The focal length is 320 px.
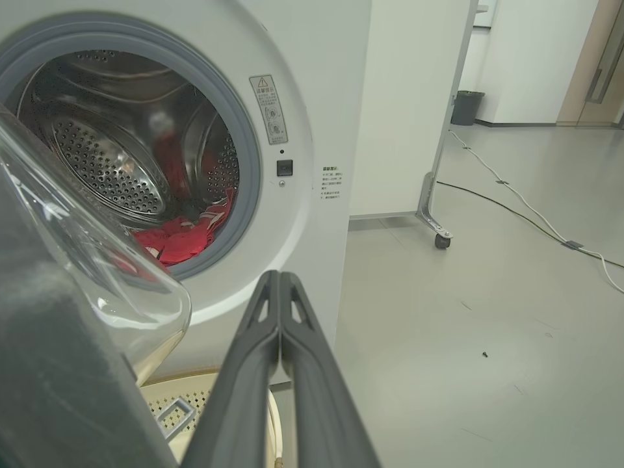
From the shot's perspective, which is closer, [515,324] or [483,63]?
[515,324]

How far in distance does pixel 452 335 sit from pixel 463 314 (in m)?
0.101

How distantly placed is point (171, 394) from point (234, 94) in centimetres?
47.9

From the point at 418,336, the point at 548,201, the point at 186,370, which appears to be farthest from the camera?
the point at 548,201

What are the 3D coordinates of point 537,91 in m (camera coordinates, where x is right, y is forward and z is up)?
(2.050, 3.065, 1.293)

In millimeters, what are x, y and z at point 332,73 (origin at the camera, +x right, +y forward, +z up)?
(22, 370, 180)

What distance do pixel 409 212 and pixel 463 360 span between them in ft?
2.173

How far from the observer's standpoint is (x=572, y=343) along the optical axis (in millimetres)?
818

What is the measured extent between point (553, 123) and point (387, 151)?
3.130 m

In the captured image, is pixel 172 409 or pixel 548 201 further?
pixel 548 201

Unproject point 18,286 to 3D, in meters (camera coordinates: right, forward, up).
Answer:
(-0.062, 0.060, -0.011)

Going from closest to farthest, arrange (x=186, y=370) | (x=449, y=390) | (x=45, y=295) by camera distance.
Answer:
1. (x=45, y=295)
2. (x=186, y=370)
3. (x=449, y=390)

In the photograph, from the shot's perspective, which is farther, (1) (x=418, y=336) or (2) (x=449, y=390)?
(1) (x=418, y=336)

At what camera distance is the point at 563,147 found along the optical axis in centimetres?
265.4

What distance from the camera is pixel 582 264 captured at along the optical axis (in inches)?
45.57

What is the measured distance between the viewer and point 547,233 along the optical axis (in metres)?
1.348

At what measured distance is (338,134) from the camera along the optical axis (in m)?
0.406

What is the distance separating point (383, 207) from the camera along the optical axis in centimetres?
125.0

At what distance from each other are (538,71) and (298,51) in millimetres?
3540

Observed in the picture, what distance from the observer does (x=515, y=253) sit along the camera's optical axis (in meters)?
1.199

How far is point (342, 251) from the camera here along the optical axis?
1.631 ft

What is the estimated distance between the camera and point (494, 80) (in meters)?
3.016

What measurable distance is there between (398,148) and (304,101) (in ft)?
2.705
